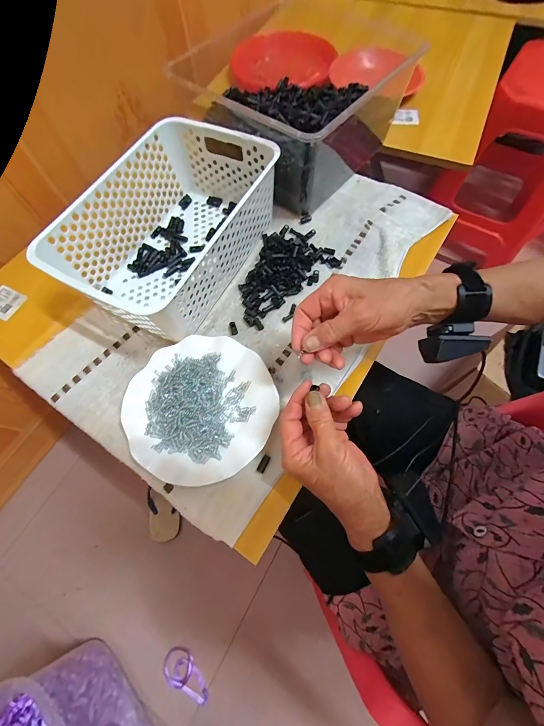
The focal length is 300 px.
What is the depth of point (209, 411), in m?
0.370
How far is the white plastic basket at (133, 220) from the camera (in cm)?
44.6
